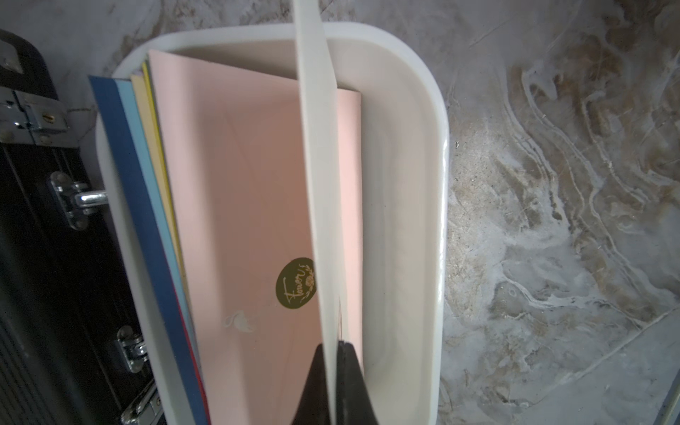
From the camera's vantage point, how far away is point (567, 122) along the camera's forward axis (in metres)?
0.172

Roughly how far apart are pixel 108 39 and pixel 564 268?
371mm

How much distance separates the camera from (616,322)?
0.205m

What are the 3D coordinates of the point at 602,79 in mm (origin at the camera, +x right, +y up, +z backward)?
(186, 93, -166)

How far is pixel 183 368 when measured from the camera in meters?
0.122

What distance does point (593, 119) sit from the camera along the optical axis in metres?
0.172

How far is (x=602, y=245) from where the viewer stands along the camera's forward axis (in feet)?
0.624

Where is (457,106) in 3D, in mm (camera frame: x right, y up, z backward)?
(87, 76, -169)

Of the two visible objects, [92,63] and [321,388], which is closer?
[321,388]

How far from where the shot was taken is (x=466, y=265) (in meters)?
0.193

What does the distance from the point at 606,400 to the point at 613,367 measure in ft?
0.109

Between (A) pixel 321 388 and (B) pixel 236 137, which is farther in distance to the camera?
(B) pixel 236 137

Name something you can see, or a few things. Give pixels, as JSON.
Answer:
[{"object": "pink envelope", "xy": [239, 184]}, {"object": "black briefcase", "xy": [44, 257]}, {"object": "cream envelope", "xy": [319, 147]}, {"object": "olive seal sticker", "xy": [295, 283]}]

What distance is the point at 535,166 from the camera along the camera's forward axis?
7.00 inches

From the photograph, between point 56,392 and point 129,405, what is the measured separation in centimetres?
4.3

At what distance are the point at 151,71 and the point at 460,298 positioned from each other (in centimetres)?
23.6

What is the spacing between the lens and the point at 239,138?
10.8 centimetres

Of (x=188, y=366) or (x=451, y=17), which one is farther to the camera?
(x=451, y=17)
